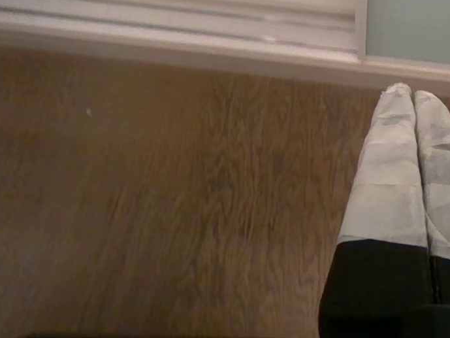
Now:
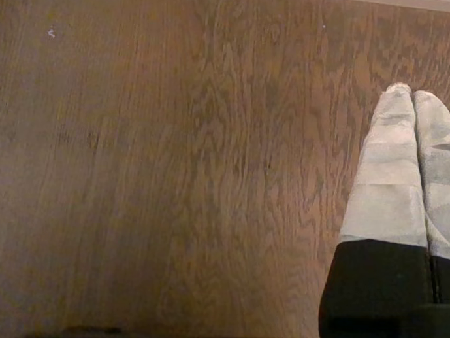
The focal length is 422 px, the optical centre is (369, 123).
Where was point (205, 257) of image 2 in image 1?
[206, 316]
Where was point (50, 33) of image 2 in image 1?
[88, 112]
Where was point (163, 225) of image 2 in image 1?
[169, 284]
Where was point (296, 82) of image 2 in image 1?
[300, 153]
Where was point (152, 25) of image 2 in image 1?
[177, 105]
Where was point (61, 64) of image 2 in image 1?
[93, 137]
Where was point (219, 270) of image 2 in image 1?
[219, 330]
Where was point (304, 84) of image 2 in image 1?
[306, 155]
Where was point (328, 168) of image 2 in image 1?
[327, 229]
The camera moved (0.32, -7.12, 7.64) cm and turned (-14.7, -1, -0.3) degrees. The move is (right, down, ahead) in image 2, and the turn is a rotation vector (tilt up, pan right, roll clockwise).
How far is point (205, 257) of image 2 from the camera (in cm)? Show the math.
In image 1: (206, 316)
Lens distortion: small
Without the rotation = (206, 316) rotated by (14.7, 1, 0.3) degrees = (226, 195)
Shift in y = 195 - 257 = -62 px
Pixels from centre = 195 - 123 = 72 px
Depth = (focal length × move down - pixels from centre × move ahead) / shift = (422 × (-7.12) - 72 × 7.64) / (-62) = (-3004.64 - 550.08) / (-62) = -3554.72 / (-62) = 57.3 cm
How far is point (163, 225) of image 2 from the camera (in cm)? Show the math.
In image 1: (169, 284)
Lens distortion: small
Without the rotation = (169, 284) rotated by (14.7, 1, 0.3) degrees = (189, 167)
Shift in y = 167 - 225 = -58 px
Pixels from centre = 167 - 123 = 44 px
Depth = (focal length × move down - pixels from centre × move ahead) / shift = (422 × (-7.12) - 44 × 7.64) / (-58) = (-3004.64 - 336.16) / (-58) = -3340.8 / (-58) = 57.6 cm
